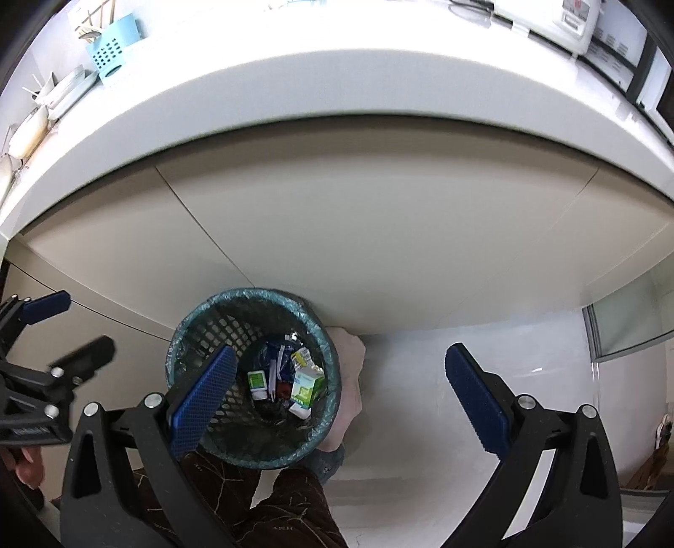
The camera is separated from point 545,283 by 41 cm.
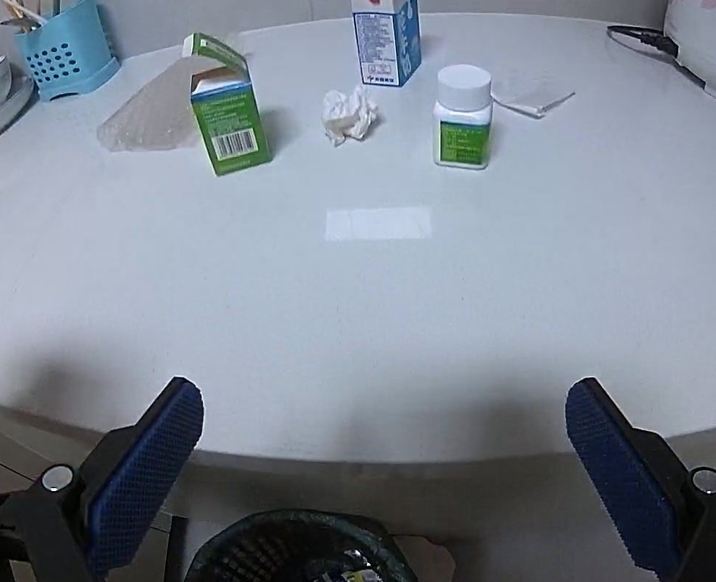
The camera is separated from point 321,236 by 29 cm.
